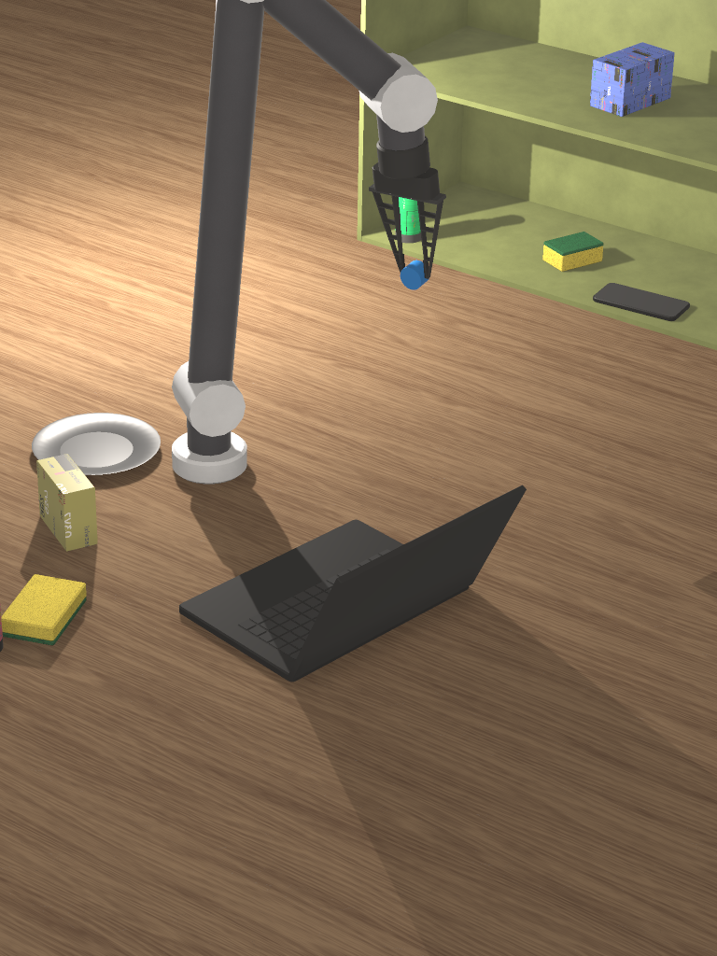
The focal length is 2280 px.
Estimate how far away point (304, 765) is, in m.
2.622
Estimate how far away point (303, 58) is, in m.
4.693
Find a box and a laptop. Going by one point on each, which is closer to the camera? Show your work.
Box: at (67, 502), depth ≈ 298.0 cm
Laptop: at (358, 600), depth ≈ 270.1 cm
Compare the depths: 270.1 < 298.0
Answer: laptop
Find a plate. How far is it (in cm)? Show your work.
Pixel: (98, 442)
Edge pixels: (32, 443), (160, 443)
Apparent size = 160 - 32 = 128 px
Physical size ≈ 18.1 cm
Distance from the camera = focal length × physical size / apparent size = 2280 × 18.1 / 128 = 322.4 cm
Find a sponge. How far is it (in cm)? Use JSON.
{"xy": [43, 610], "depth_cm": 284.5}
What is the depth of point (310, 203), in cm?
403.7
